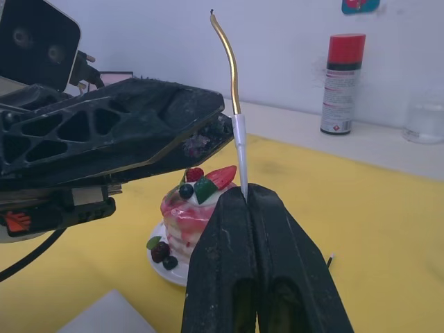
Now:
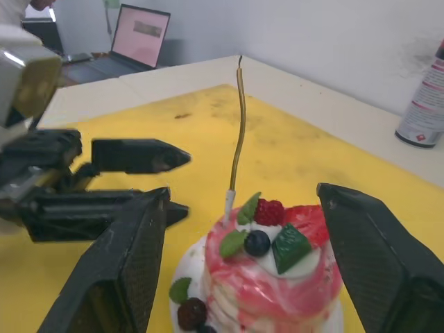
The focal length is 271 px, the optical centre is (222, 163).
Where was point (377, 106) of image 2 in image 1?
[309, 112]
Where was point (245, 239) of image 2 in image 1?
[179, 190]
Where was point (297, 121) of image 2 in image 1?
hidden
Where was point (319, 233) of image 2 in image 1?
[223, 180]
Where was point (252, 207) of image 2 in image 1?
[185, 175]
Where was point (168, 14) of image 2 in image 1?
[131, 73]
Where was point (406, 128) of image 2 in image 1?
[324, 123]
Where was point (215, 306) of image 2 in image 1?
[171, 240]
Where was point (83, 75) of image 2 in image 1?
hidden
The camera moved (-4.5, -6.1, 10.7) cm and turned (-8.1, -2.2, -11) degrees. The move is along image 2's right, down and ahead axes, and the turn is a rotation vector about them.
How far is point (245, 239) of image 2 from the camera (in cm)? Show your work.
In image 1: (179, 190)
Lens distortion: small
Without the rotation = (179, 190) rotated by (8.1, 2.2, 11) degrees = (189, 144)
Parallax in y = 144 - 239 = -95 px
Pixels from centre = 144 - 163 = -19 px
Depth = (focal length * move down - pixels from centre * move ahead) / parallax = (271 * (-6.1) - (-19) * 10.7) / (-95) = (-1653.1 - (-203.3)) / (-95) = -1449.8 / (-95) = 15.3 cm
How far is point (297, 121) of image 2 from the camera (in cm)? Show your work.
In image 1: hidden, so can't triangulate
Depth: about 44.4 cm
